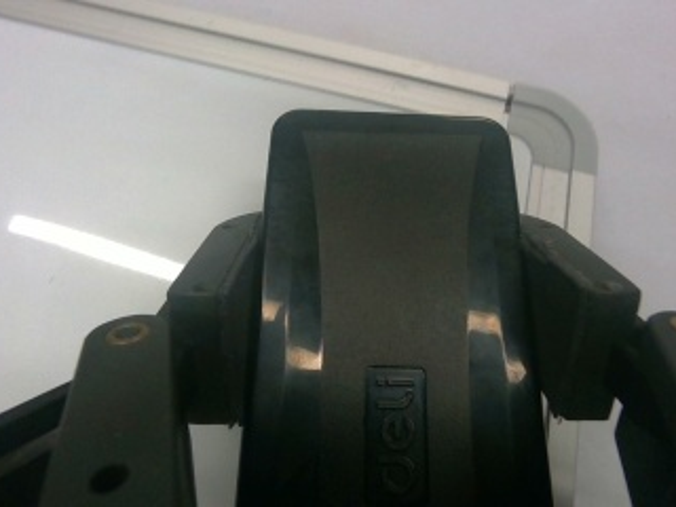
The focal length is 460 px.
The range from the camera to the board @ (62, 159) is 128 mm.
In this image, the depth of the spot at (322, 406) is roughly 71 mm.
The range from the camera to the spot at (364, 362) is 73 mm.
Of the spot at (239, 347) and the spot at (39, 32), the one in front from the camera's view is the spot at (239, 347).
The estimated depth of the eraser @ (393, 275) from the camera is 79 mm.
